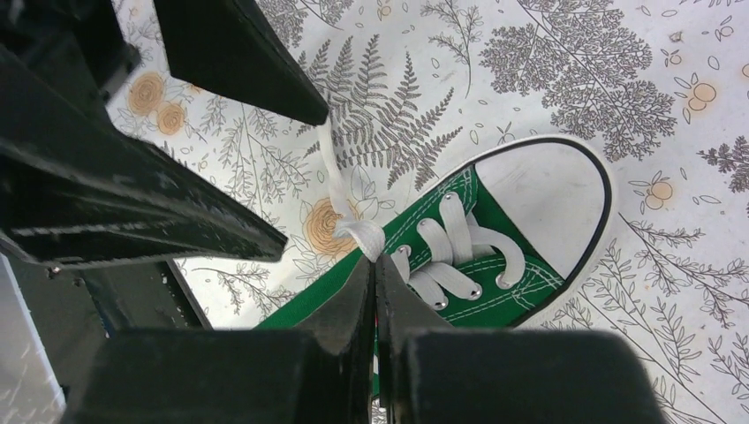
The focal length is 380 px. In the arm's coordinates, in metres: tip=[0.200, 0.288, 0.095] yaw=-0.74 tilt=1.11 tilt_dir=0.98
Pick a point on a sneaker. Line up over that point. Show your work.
Sneaker: pixel (492, 243)
Going straight down, the gripper lands at: (419, 275)
Offset right in the picture: about 0.044 m
Offset up in the picture: about 0.011 m
Picture right, in the arm's axes = (cos(yaw), sin(yaw)) = (cos(-0.74), sin(-0.74)) = (0.738, -0.674)
Picture up, in the arm's axes = (-sin(yaw), cos(yaw)) = (0.674, 0.738)
Move = offset right * picture right + offset up * picture up = 0.044 * (0.738, -0.674) + 0.011 * (0.674, 0.738) = (0.040, -0.022) m
Goal = tip + move = (0.200, 0.288) + (0.040, -0.022) = (0.240, 0.266) m
Distance to move = sqrt(0.040^2 + (-0.022)^2) = 0.046 m
Already lined up (within 0.02 m)? 0.046 >= 0.02, so no
